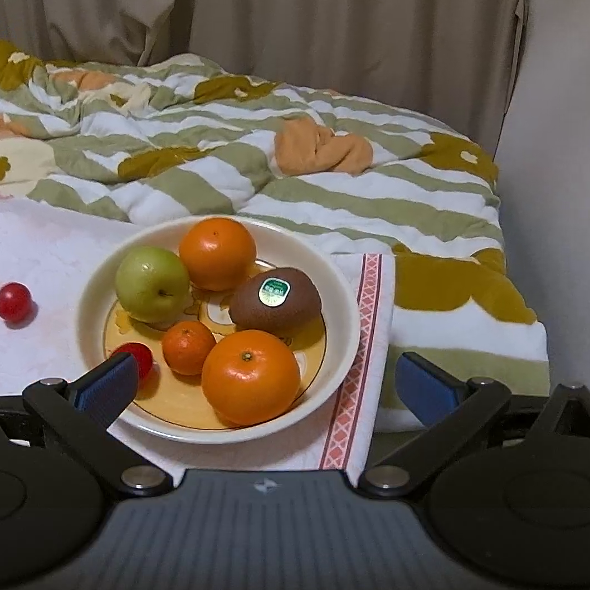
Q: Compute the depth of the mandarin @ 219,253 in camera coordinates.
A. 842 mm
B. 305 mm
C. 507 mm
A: B
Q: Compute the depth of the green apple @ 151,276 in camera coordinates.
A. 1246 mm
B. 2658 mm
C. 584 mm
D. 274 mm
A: D
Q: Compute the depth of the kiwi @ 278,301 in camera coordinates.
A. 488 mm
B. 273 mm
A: B
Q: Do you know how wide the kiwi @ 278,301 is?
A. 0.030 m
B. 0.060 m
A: B
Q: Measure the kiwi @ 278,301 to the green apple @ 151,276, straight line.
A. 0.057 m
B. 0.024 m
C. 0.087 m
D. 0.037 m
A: C
